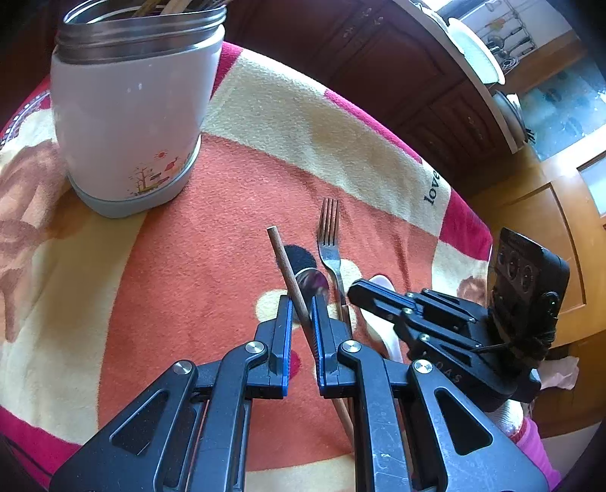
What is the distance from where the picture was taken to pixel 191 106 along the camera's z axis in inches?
3.49

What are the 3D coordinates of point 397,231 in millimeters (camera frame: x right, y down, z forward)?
(117, -20, 261)

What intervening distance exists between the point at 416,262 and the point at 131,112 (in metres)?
0.31

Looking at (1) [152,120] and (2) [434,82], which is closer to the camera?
(1) [152,120]

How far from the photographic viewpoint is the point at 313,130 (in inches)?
8.17

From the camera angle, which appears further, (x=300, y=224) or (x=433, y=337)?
(x=300, y=224)

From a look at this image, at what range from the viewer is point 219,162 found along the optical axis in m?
0.17

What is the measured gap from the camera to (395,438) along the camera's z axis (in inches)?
1.57

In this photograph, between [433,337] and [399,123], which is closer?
[433,337]

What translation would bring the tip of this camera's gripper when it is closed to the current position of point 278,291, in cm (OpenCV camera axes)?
(-1.6, -0.3, 3.9)

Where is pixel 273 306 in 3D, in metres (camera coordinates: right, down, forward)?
(-0.019, 0.042, 0.164)

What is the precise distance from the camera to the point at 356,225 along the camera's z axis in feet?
0.76

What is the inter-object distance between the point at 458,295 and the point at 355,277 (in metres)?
0.25

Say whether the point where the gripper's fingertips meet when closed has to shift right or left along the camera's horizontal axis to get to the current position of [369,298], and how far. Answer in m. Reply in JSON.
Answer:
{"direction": "right", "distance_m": 0.050}

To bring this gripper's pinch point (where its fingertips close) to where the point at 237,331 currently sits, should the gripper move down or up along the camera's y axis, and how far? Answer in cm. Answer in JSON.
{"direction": "down", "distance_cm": 2.1}

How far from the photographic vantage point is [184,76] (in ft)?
0.22

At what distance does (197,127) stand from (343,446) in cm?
26.6

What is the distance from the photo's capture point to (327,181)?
223mm

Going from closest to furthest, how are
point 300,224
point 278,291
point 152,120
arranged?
point 152,120
point 278,291
point 300,224

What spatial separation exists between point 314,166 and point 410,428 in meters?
0.21

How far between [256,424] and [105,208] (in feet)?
0.57

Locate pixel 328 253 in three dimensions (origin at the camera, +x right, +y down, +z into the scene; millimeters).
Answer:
(25, 5, 204)

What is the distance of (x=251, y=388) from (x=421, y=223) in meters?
0.29

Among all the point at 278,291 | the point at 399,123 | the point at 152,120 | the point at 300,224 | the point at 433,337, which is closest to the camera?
the point at 152,120

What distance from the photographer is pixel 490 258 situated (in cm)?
39.0

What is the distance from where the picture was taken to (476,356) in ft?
0.34

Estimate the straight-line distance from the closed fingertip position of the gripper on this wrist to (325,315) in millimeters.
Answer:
32
